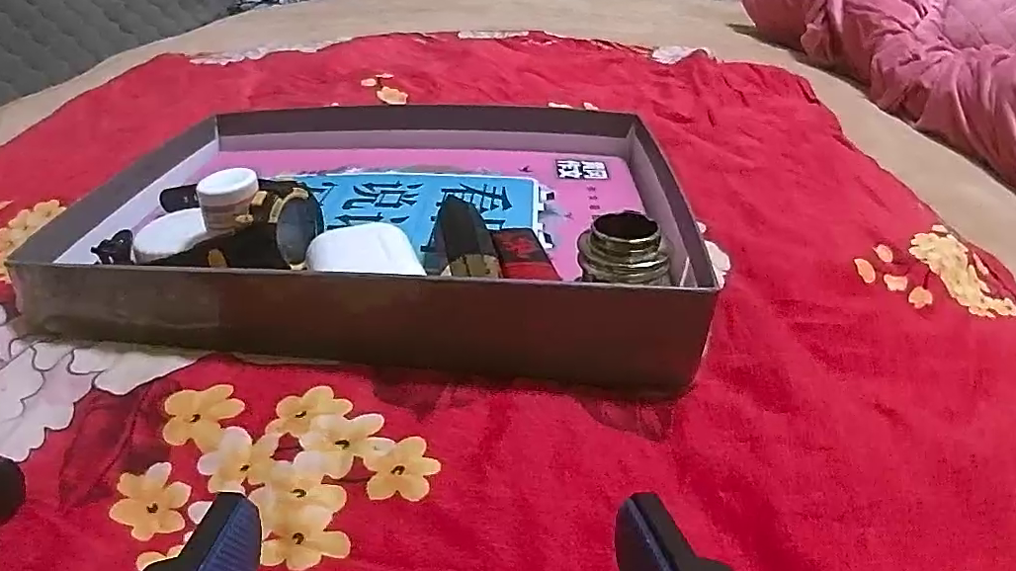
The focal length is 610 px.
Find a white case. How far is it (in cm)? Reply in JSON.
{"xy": [366, 253], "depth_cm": 23.6}
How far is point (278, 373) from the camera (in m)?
0.218
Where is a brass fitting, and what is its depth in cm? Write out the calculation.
Location: (623, 253)
Edge pixels: (577, 248), (665, 248)
Apparent size = 665 - 577 = 88 px
Actual size ≈ 3.3 cm
Depth = focal length · actual size / apparent size = 610 · 3.3 / 88 = 22.9 cm
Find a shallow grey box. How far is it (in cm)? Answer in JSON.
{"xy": [356, 322], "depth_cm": 21.4}
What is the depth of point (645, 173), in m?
0.326
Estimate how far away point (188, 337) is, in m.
0.233
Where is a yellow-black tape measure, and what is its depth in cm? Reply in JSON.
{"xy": [282, 228], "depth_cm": 23.9}
